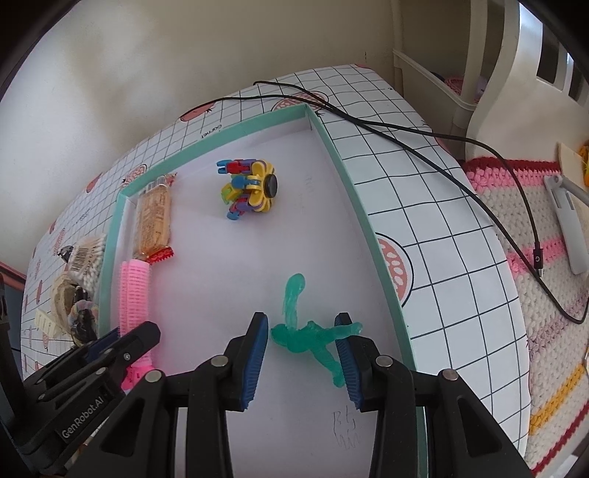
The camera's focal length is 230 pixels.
**What's the depth of point column 224, row 366 in this frame (cm)?**
7.3 cm

**What depth does the camera see point column 331, row 321 at (cm)?**
12.9 cm

**I'd like the distance from the camera to point column 265, row 416. (Unit: cm)**
11.6 cm

**Depth of point column 409, row 375 from the viewer (cm)?**
6.6 cm

**What's the depth to point column 231, row 215 (cm)?**
16.3 cm

**how far is point column 409, row 375 from point column 331, row 321 in real life
(Unit: cm)**
6.7 cm

**From this vantage point, how far off is point column 362, row 242 (cm)?**
14.1 cm

